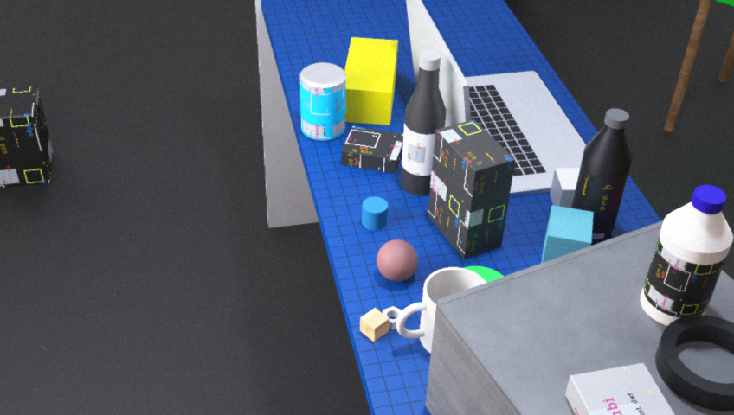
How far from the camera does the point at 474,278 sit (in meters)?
1.146

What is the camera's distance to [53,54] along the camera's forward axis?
293.0 centimetres

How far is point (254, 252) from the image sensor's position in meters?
2.227

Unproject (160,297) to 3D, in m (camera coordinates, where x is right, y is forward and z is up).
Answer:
(-0.478, 2.098, -0.209)

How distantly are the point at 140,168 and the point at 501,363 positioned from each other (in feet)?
5.759

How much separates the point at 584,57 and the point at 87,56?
162.4 cm

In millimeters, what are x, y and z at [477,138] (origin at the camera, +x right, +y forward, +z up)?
(151, 1244, 94)

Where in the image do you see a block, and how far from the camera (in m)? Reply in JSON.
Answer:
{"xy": [374, 324], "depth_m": 1.150}

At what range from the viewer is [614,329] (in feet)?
3.124

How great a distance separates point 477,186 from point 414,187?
0.643 feet

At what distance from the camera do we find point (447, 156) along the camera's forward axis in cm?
124.7

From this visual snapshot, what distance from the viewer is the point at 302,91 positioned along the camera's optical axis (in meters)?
1.457

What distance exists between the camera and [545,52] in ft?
9.918

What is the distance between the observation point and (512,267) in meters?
1.277

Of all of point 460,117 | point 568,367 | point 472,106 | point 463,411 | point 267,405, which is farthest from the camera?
point 267,405

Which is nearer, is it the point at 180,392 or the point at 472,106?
the point at 472,106

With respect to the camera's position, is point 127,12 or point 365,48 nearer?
point 365,48

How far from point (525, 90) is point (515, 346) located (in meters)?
0.782

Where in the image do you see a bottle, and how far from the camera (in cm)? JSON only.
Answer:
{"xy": [604, 175], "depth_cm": 123.3}
